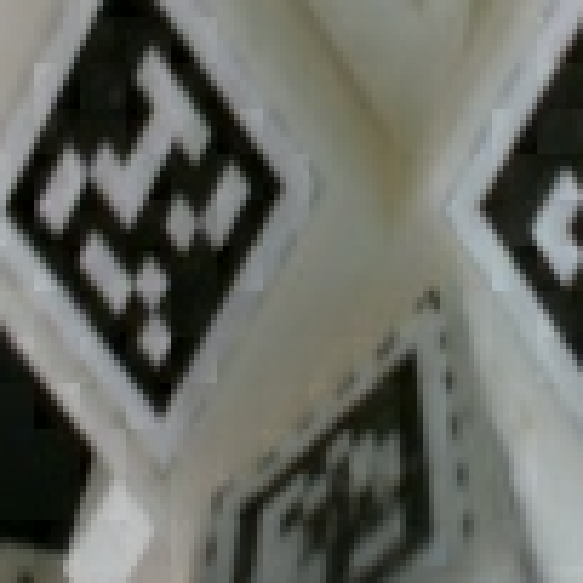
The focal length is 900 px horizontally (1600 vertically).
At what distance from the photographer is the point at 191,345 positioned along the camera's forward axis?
9.9cm

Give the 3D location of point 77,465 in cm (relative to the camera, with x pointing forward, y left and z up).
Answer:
(20.7, 4.7, -2.2)

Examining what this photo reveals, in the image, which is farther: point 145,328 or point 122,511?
point 122,511

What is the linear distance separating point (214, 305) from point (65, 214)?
0.64 inches

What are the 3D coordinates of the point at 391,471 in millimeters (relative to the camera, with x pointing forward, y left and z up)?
(74, -8, -8)

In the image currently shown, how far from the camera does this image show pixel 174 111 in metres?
0.094

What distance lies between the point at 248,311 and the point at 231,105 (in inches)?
0.51

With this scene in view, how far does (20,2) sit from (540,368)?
0.058 metres

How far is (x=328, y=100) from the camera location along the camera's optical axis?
96mm

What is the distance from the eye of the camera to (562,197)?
0.092 meters

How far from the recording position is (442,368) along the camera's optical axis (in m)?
0.074

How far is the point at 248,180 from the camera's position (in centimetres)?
9.5

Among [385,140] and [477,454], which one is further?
[385,140]

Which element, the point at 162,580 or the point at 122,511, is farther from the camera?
the point at 122,511

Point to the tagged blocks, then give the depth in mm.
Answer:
[362, 482], 74 mm

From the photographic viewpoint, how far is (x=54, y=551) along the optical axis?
0.204 m

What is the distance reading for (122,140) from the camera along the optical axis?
0.312 feet

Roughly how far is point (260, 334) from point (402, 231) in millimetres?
17
